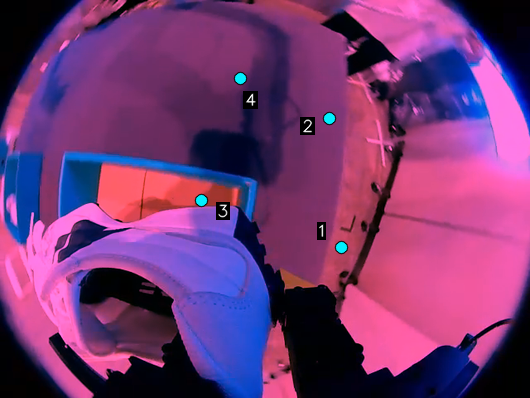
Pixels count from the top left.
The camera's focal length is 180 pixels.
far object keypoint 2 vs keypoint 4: keypoint 2
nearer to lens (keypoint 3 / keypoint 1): keypoint 3
